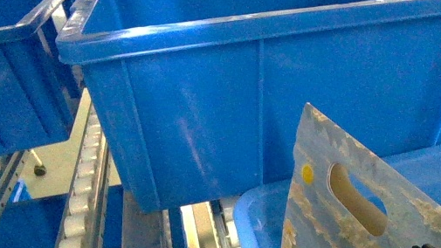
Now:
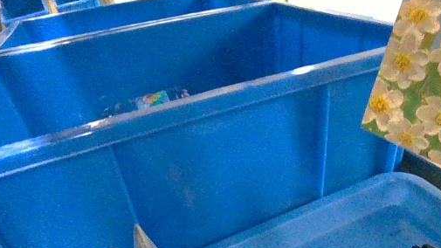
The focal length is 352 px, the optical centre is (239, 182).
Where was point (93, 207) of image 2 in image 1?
[226, 105]
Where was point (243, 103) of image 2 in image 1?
[396, 17]
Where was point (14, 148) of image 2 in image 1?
[177, 26]
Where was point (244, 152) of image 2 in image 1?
[376, 77]
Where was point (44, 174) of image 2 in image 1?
[196, 58]
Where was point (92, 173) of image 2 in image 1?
[237, 67]
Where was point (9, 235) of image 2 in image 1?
[147, 119]
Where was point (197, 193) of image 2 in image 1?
hidden
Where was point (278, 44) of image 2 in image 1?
out of view
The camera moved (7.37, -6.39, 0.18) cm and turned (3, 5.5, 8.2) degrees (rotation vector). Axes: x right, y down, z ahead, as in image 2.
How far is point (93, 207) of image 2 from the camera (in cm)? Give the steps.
In image 1: (226, 105)
Lens distortion: small
Without the rotation = (226, 105) rotated by (-3, -5.5, -8.2) degrees = (183, 128)
Shift in x = 183 - 93 = 90 px
Pixels from centre = 183 - 239 = -56 px
Depth = (focal length * move right - pixels from centre * move ahead) / shift = (352 * 7.37 - (-56) * 0.18) / 90 = (2594.24 - (-10.08)) / 90 = 2604.32 / 90 = 28.9 cm
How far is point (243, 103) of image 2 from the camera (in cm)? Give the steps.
In image 1: (396, 17)
Lens distortion: small
Without the rotation = (396, 17) rotated by (-3, -5.5, -8.2) degrees = (332, 27)
Shift in x = 332 - 243 = 89 px
Pixels from centre = 332 - 239 = 93 px
Depth = (focal length * move right - pixels from centre * move ahead) / shift = (352 * 7.37 - 93 * 0.18) / 89 = (2594.24 - 16.74) / 89 = 2577.5 / 89 = 29.0 cm
